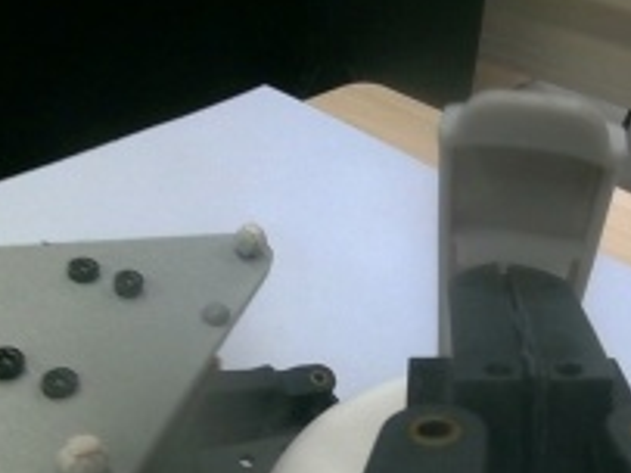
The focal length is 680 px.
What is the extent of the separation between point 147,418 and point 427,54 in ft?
4.070

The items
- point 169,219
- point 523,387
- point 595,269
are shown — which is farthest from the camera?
point 169,219

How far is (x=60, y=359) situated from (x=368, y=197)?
1.058ft

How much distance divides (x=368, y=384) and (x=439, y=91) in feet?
3.672

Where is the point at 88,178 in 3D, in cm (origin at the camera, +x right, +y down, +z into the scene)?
(-13.7, -3.5, 45.5)

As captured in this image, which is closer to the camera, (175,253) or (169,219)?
(175,253)

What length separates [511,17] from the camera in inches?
58.88

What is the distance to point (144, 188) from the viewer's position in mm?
442

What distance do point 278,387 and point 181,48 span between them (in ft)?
2.578

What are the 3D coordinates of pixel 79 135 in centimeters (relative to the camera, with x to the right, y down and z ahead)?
(-26.7, -11.5, 85.5)

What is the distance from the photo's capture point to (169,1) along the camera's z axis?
2.834 feet

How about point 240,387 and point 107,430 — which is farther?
point 240,387

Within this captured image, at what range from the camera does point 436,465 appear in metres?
0.061

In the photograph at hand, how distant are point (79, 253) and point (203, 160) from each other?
350mm

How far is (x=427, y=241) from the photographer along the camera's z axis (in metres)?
0.375

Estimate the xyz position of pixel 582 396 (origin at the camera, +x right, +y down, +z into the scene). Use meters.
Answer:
(0.031, 0.018, 0.073)

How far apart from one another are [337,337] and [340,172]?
0.492ft

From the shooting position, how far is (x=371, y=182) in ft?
1.409

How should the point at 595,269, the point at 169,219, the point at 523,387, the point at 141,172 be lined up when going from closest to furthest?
the point at 523,387, the point at 595,269, the point at 169,219, the point at 141,172

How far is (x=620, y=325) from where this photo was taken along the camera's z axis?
30.9 cm

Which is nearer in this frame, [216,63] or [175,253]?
[175,253]

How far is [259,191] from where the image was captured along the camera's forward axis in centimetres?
43.1

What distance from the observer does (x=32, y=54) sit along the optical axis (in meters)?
0.782
